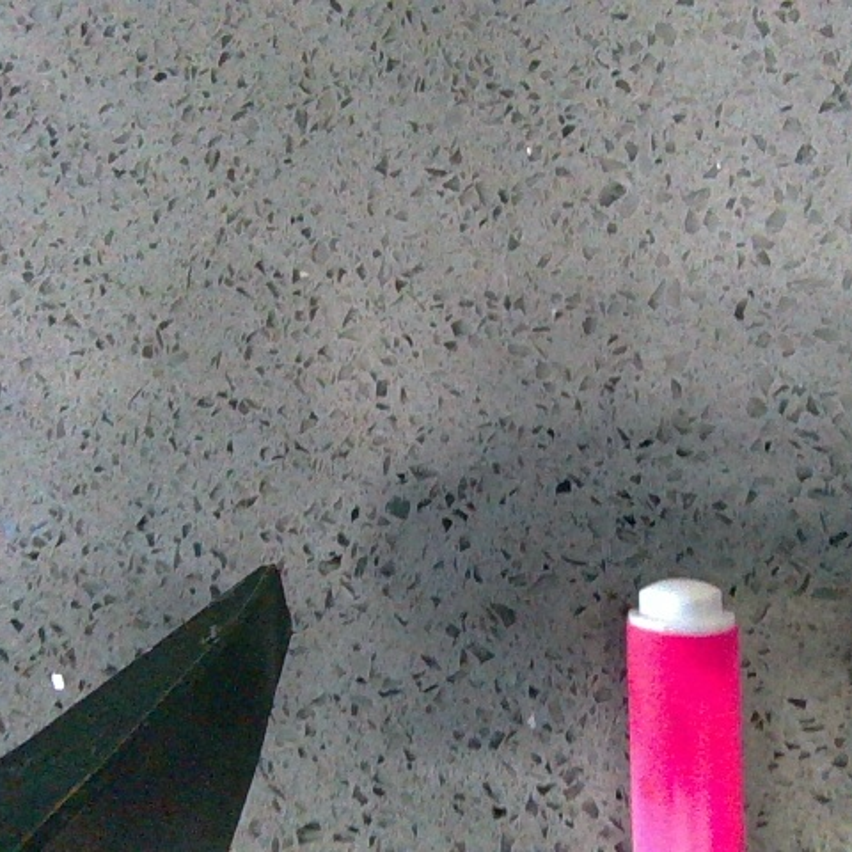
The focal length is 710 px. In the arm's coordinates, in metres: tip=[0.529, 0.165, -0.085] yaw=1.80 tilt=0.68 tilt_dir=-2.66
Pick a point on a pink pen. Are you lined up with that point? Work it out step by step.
Pink pen: pixel (686, 728)
Going straight down, the gripper lands at: (568, 591)
Gap right in the image ≈ 0.016 m
Gap up in the image ≈ -0.016 m
Image right, in the arm's axes = (cos(yaw), sin(yaw)) = (cos(1.80), sin(1.80)) = (-0.227, 0.974)
Image up, in the arm's axes = (-sin(yaw), cos(yaw)) = (-0.974, -0.227)
Move = gap right × image right + gap up × image up = 0.016 × (-0.227, 0.974) + (-0.016) × (-0.974, -0.227) = (0.012, 0.019) m
Goal = tip + move = (0.529, 0.165) + (0.012, 0.019) = (0.541, 0.184) m
Distance to move = √(0.012² + 0.019²) = 0.022 m
Lined up (within 0.02 m)? 0.022 ≥ 0.02, so no
